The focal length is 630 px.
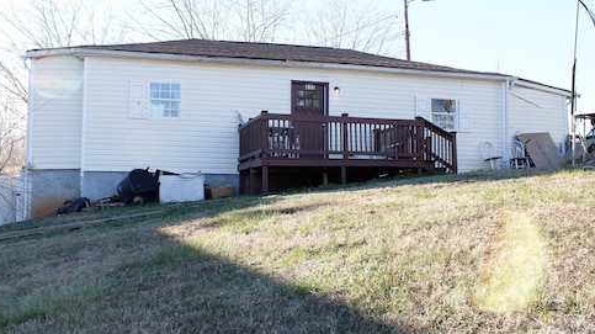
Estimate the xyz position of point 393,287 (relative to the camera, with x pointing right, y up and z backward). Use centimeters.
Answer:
(67, -84, -445)

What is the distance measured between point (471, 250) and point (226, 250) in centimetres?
239

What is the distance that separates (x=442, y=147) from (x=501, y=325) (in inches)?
442

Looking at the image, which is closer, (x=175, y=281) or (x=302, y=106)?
(x=175, y=281)

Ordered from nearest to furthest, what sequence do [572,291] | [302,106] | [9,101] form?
[572,291]
[302,106]
[9,101]

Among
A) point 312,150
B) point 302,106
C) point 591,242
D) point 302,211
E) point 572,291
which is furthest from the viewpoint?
point 302,106

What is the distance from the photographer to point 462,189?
8.57 meters

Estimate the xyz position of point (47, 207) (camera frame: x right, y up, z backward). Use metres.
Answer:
(-5.74, -0.93, -14.15)

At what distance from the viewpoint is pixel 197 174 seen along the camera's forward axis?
560 inches

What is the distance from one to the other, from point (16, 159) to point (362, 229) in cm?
2475

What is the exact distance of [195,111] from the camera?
14.8 meters

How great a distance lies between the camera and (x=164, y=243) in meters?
7.17

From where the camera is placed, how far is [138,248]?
7.07 meters

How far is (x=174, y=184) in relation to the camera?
43.8 feet

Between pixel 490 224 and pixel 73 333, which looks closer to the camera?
pixel 73 333

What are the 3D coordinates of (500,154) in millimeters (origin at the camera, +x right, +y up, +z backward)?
(5365, 325, -17026)

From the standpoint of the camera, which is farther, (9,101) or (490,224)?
(9,101)

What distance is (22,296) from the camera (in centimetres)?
560

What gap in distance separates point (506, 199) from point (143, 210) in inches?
284

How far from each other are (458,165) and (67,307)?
13.2 meters

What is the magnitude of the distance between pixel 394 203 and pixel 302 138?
19.7 feet

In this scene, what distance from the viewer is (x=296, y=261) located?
5.36 m

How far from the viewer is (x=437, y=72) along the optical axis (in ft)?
53.8
